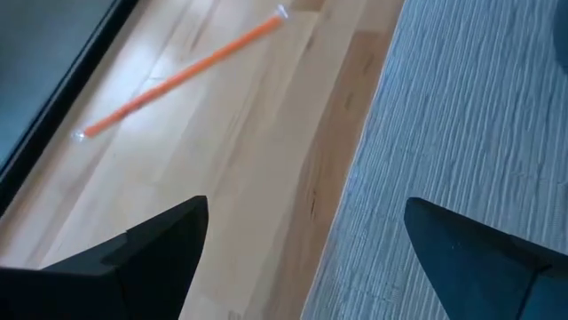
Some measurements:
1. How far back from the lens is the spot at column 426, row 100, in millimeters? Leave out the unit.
241
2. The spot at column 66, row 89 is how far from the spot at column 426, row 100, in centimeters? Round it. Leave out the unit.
42
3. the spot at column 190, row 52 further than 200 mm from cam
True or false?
true
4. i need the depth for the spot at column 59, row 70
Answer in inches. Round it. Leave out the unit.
15
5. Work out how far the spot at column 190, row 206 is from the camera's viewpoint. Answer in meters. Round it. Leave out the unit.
0.09
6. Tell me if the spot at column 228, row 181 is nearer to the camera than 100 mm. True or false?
false
